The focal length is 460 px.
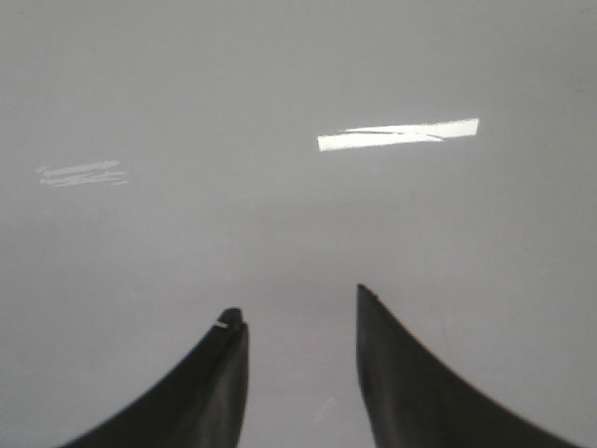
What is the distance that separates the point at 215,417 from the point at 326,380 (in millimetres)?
323

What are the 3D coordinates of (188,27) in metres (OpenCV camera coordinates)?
(-0.090, -0.157, 0.392)

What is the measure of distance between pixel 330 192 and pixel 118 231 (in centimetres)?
19.3

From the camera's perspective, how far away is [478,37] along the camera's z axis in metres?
0.357

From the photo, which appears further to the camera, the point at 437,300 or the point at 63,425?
the point at 63,425

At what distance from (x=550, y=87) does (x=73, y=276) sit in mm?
431

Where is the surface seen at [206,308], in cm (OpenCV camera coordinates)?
(-7.9, 8.4, 40.7)

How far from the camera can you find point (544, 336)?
37.2cm

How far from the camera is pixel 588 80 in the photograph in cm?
34.8

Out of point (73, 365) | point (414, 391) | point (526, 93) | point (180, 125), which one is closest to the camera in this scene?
point (414, 391)

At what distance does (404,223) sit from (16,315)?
0.366 meters

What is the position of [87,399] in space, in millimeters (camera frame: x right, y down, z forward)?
(-194, 174, 432)

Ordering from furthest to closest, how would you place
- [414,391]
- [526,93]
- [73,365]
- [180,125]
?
[73,365] > [180,125] > [526,93] > [414,391]

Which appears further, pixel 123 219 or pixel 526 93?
pixel 123 219

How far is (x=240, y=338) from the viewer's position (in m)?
0.166

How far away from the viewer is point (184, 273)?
1.336 ft

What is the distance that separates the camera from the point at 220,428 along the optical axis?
0.101m

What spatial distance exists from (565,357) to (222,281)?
28.8cm

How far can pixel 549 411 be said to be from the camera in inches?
14.91

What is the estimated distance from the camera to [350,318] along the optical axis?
0.390 metres

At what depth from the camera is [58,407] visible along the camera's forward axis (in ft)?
1.437

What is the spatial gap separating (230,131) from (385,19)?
15.4 centimetres

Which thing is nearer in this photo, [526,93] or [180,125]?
[526,93]
